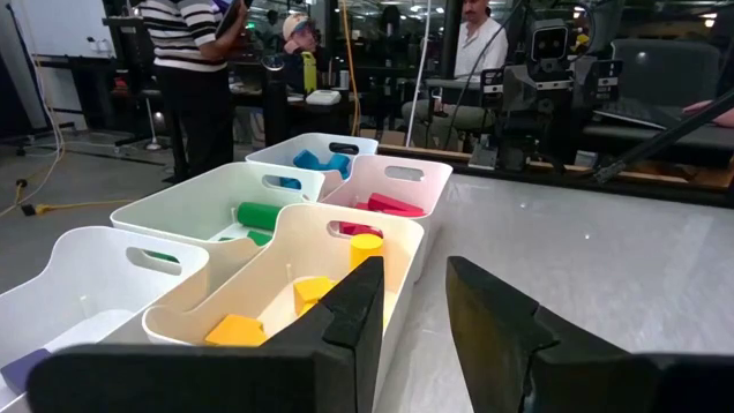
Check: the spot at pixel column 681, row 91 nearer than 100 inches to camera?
Yes.
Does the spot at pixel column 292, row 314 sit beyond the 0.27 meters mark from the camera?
Yes.
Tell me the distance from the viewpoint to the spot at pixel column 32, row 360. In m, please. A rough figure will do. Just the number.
0.26
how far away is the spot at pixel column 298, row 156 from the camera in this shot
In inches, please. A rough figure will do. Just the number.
24
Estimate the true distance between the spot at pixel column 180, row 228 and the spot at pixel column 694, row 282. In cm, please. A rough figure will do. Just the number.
57
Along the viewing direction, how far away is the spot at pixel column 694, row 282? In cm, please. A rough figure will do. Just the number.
41
